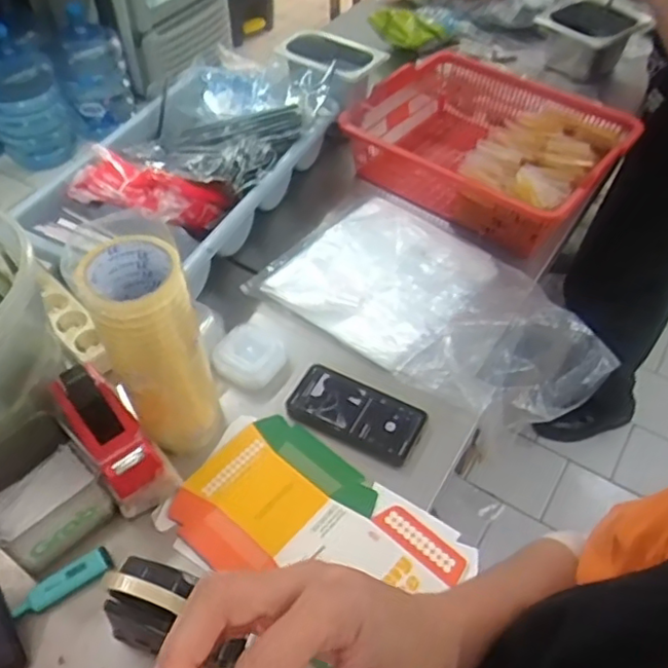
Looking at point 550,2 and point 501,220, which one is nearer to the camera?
point 501,220

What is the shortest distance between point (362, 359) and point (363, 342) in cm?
2.5

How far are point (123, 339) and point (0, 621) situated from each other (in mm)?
289

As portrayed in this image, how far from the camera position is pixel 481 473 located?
1.683m

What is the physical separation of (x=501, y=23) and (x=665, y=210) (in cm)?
62.0

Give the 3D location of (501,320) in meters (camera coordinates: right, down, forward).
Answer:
(0.206, -0.017, 0.808)

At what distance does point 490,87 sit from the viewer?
48.56 inches

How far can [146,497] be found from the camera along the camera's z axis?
27.33 inches

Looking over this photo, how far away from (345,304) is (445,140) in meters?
0.454

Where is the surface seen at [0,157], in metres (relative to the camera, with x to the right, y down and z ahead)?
(-1.321, -0.698, 2.591)

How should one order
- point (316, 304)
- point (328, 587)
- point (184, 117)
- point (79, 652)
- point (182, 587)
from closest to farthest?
1. point (328, 587)
2. point (182, 587)
3. point (79, 652)
4. point (316, 304)
5. point (184, 117)

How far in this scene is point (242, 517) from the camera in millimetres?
702

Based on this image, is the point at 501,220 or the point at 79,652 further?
the point at 501,220

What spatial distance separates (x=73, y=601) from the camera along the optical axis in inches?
25.66

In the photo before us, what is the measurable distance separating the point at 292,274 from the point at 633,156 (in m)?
0.713

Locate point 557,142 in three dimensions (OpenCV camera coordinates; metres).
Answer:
(0.358, -0.307, 1.048)

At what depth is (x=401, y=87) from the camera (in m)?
1.124

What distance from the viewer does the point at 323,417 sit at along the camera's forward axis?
781 mm

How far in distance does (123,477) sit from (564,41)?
119.7 centimetres

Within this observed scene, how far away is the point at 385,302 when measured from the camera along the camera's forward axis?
35.15 inches

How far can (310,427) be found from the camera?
78.4cm

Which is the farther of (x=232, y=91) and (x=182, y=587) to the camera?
(x=232, y=91)

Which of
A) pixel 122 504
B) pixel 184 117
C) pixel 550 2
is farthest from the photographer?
pixel 550 2
